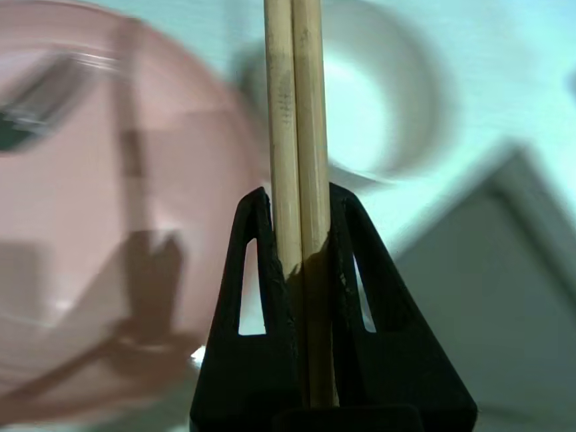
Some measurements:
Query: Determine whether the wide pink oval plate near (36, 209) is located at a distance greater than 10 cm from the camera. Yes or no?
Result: yes
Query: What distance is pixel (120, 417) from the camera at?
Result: roughly 20.9 cm
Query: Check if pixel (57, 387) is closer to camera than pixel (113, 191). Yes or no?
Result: yes
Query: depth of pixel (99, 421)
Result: roughly 20.4 cm
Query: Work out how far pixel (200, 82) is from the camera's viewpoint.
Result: roughly 24.9 cm
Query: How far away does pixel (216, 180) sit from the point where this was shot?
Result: roughly 24.1 cm
